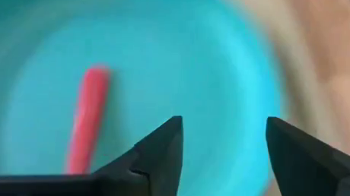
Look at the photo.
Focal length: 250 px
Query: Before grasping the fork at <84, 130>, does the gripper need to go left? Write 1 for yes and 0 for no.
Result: 1
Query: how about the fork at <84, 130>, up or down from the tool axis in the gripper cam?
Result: down
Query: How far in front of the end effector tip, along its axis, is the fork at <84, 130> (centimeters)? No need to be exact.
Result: 7 centimeters
